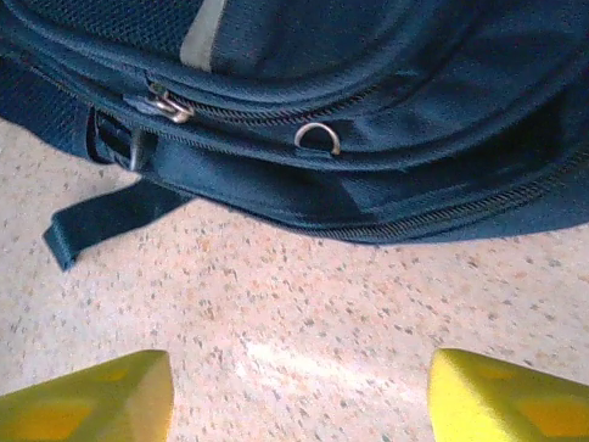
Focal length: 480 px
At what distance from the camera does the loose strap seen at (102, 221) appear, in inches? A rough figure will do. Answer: 10 in
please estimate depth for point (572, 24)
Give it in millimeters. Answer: 106 mm
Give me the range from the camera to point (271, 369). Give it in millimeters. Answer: 232 mm
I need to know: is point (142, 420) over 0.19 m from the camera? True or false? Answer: false
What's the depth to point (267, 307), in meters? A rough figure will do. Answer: 0.23 m
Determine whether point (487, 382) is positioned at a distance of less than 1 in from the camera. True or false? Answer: false
